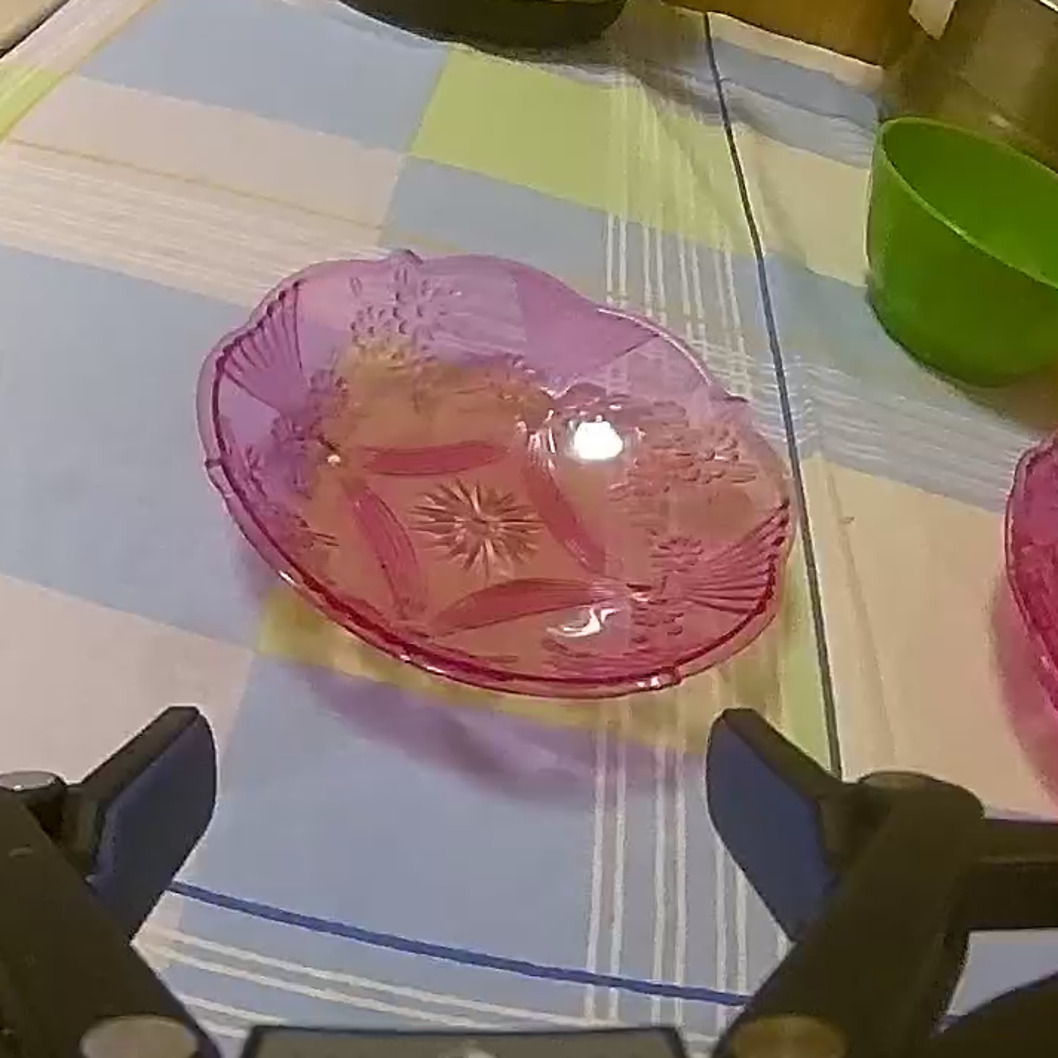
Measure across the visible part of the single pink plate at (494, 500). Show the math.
Actual size ~ 17.6 cm
Edges: (214, 346), (775, 610)
Size in pixels = sqrt((775 - 214)**2 + (610 - 346)**2) = 620 px
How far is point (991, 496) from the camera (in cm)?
42.3
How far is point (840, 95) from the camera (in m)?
0.708
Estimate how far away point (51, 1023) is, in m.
0.061
